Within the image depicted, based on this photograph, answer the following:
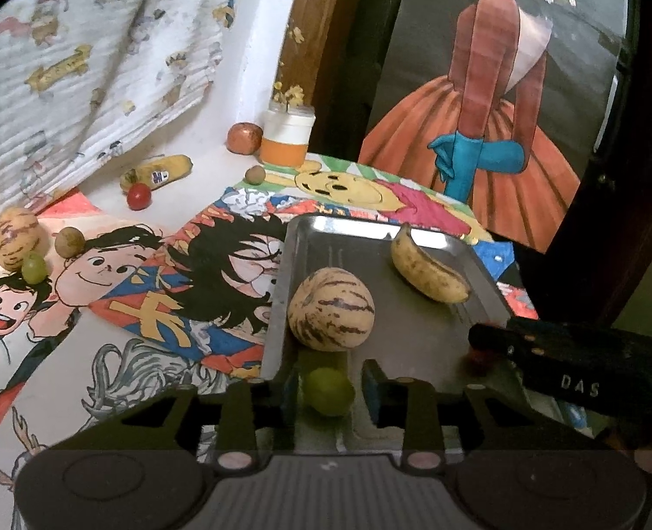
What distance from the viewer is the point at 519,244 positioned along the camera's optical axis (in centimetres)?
78.8

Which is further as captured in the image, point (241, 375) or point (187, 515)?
point (241, 375)

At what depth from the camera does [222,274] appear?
245 millimetres

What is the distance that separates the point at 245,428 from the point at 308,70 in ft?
1.98

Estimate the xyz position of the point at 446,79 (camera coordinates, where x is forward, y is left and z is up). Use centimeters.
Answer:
(64.2, -28.4, 44.9)

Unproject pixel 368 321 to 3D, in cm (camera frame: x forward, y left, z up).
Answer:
(18.6, -2.5, -3.3)

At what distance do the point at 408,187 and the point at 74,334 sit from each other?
1.778ft

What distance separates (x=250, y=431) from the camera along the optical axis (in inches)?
2.71

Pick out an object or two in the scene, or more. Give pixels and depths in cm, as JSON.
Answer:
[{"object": "metal tray", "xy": [417, 339], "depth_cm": 22.5}, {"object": "brown fruit", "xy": [69, 242], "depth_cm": 20.6}, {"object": "green grape", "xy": [328, 392], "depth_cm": 14.5}, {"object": "small tomato", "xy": [138, 197], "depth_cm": 29.9}, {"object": "striped melon", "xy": [331, 308], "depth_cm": 17.6}, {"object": "apple", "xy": [243, 137], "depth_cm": 52.2}]

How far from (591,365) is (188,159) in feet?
1.54

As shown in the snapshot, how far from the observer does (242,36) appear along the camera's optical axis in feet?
1.55

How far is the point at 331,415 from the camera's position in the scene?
0.15 m

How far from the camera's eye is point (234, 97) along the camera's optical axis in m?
0.54

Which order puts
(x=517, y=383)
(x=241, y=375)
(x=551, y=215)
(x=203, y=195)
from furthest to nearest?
(x=551, y=215) > (x=203, y=195) > (x=517, y=383) > (x=241, y=375)

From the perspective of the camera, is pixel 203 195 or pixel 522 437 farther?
pixel 203 195

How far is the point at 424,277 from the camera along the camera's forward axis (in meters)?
0.27

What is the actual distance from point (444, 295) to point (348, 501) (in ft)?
0.76

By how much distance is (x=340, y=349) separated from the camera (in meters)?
0.18
